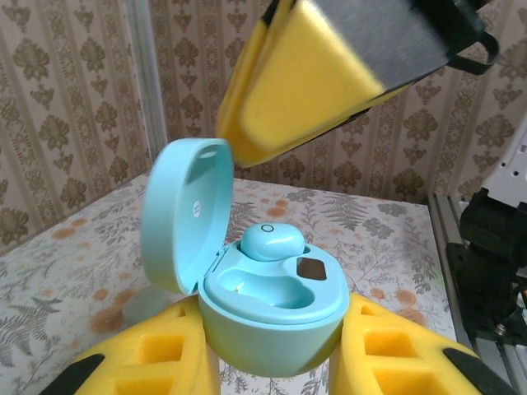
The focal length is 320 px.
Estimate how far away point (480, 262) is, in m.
0.44
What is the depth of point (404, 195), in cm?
76.6
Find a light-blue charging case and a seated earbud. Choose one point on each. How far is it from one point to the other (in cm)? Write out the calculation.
Light-blue charging case: pixel (273, 314), depth ≈ 6.8 cm
Seated earbud: pixel (266, 242), depth ≈ 9.9 cm
Difference in the image plane ≈ 1.1 cm
Depth difference = 9.9 - 6.8 = 3.1 cm
Straight-line distance = sqrt(difference in the image plane^2 + depth difference^2) = sqrt(1.1^2 + 3.1^2) = 3.3 cm
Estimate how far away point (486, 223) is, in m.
0.40
